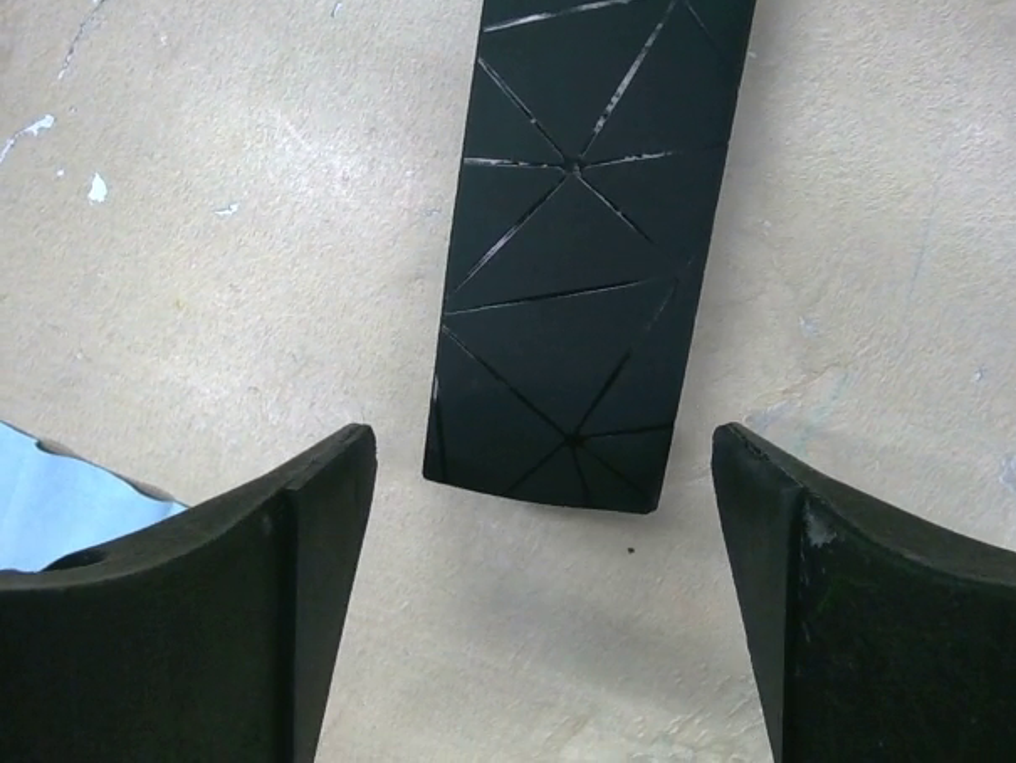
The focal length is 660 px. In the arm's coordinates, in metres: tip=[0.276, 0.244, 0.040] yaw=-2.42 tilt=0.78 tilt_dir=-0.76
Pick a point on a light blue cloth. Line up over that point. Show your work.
Light blue cloth: at (64, 506)
Where the gripper would land: (543, 438)
Error right in the picture ≈ -0.146 m
Error up in the picture ≈ -0.029 m
Picture right, in the arm's axes = (cos(yaw), sin(yaw)) = (cos(-2.42), sin(-2.42)) = (-0.751, -0.661)
Picture up, in the arm's axes = (-sin(yaw), cos(yaw)) = (0.661, -0.751)
Move = error right * picture right + error up * picture up = -0.146 * (-0.751, -0.661) + (-0.029) * (0.661, -0.751) = (0.090, 0.118) m
Target = tip + move = (0.276, 0.244) + (0.090, 0.118) = (0.366, 0.362) m
Length of the move = sqrt(0.090^2 + 0.118^2) = 0.148 m
Lined up to begin with (within 0.02 m)? 0.148 >= 0.02, so no
